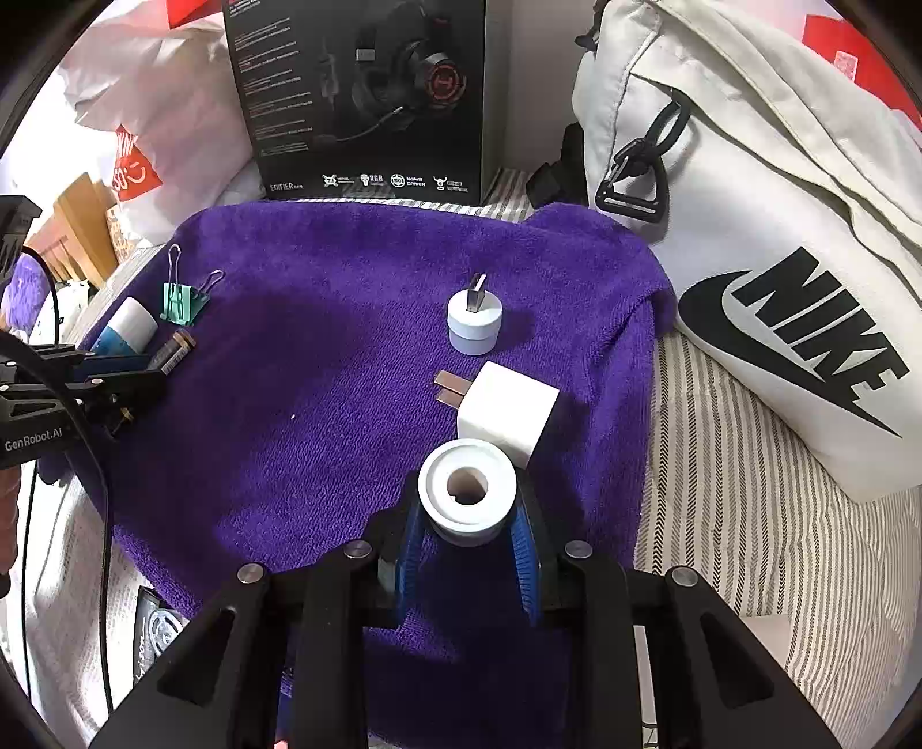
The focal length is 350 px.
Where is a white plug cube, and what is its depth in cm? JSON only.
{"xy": [510, 412], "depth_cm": 11.4}
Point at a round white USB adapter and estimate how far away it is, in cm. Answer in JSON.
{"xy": [474, 323], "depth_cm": 14.1}
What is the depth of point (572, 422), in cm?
14.1
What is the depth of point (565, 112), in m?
0.229
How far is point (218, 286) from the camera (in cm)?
19.5
